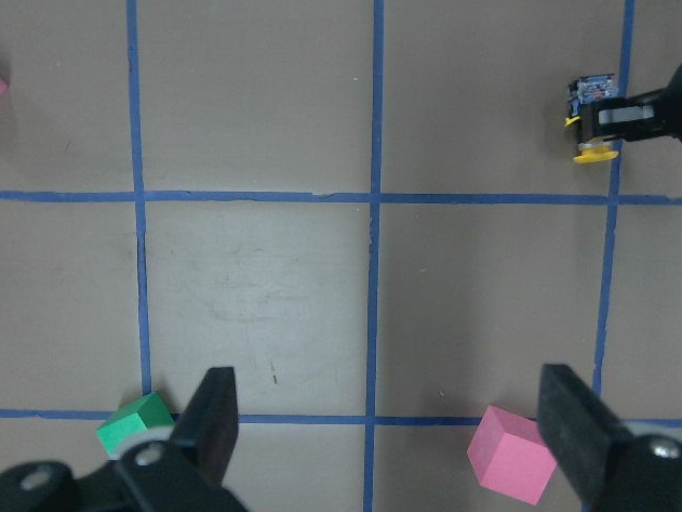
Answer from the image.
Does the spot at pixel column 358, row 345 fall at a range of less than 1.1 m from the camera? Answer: yes
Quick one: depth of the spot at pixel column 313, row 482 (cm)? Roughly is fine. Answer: 55 cm
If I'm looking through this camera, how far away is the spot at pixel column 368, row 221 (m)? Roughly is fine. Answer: 0.51 m
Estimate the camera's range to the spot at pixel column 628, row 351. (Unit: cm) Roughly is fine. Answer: 53 cm
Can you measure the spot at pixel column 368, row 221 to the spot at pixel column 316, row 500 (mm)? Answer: 312 mm
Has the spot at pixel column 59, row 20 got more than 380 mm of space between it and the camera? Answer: yes
